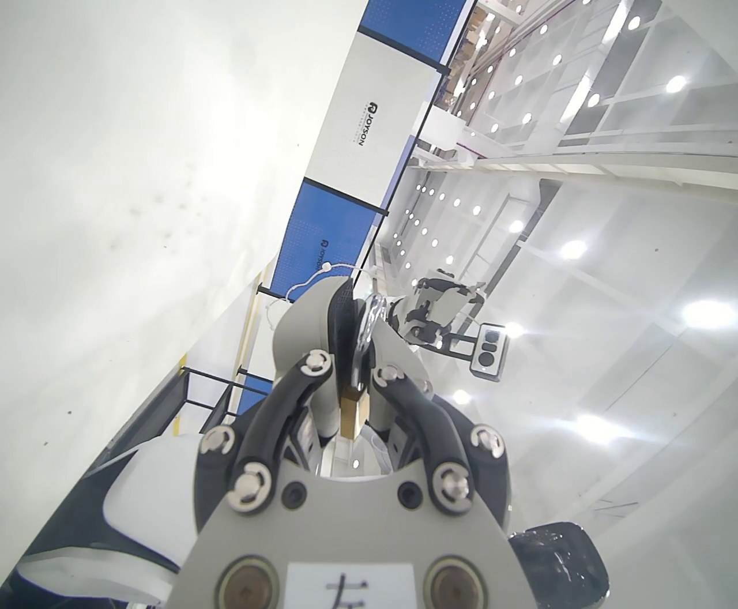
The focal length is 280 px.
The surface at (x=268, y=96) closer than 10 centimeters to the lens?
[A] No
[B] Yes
[A] No

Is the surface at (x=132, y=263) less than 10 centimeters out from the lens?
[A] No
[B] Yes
[A] No

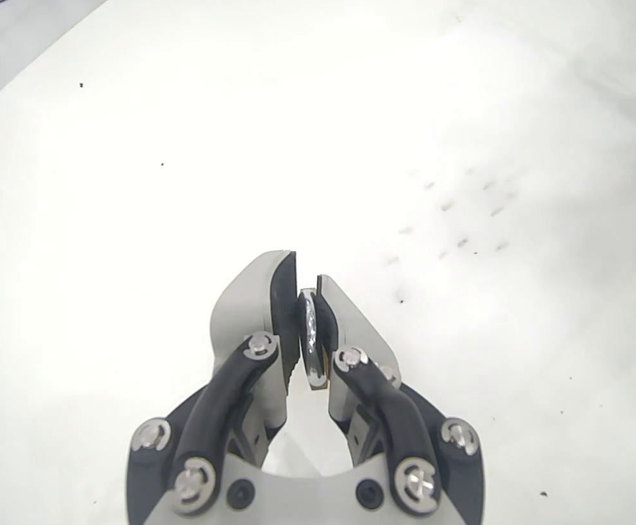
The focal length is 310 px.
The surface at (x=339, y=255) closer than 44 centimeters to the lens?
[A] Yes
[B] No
[A] Yes

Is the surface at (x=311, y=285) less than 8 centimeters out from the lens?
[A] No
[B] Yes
[A] No

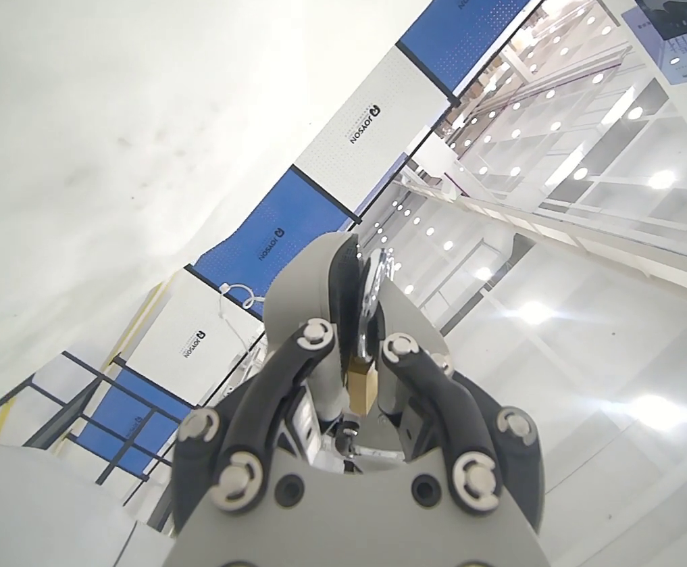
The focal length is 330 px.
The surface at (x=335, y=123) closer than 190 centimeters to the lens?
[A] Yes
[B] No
[B] No

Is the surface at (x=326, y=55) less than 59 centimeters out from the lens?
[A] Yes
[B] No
[A] Yes

